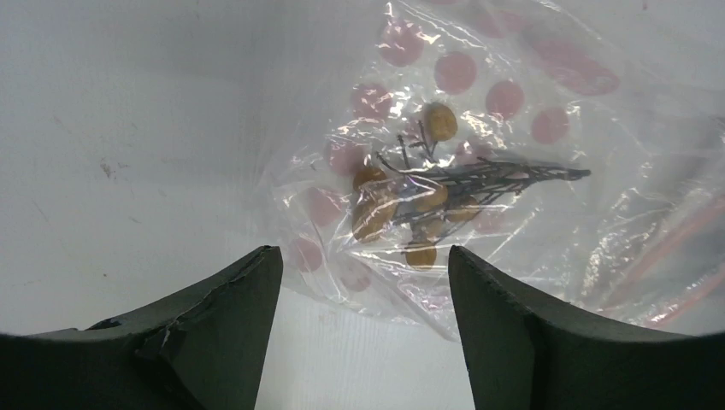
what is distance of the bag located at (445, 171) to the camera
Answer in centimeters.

Roughly 27.2 centimeters from the viewpoint.

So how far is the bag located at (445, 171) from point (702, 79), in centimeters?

Close to 19.4 centimeters.

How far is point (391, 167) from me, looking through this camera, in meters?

I'd say 0.267 meters.

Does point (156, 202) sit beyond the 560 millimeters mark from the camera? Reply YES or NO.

NO

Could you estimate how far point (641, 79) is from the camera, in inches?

Point (641, 79) sits about 10.2 inches away.

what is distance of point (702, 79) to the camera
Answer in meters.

The depth is 0.263 meters.

